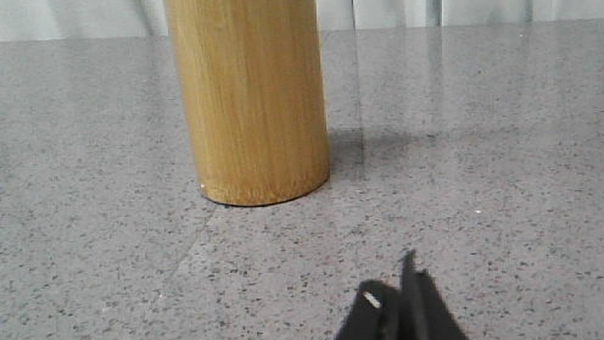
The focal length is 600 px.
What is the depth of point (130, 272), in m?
0.291
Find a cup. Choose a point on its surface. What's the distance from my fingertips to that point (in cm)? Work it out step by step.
Where the fingertips would meet: pixel (401, 323), depth ~ 11.7 cm
Cup: pixel (241, 9), depth ~ 29.9 cm
Forward = object depth - fingertip depth = 29.9 - 11.7 = 18.2 cm
Right of the fingertips ~ -7.5 cm
Down from the fingertips ~ -10.6 cm
Total distance = sqrt(forward**2 + right**2 + down**2) = sqrt(18.2**2 + (-7.5)**2 + (-10.6)**2) = 22.4 cm
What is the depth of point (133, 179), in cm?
38.7
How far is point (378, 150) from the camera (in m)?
0.409
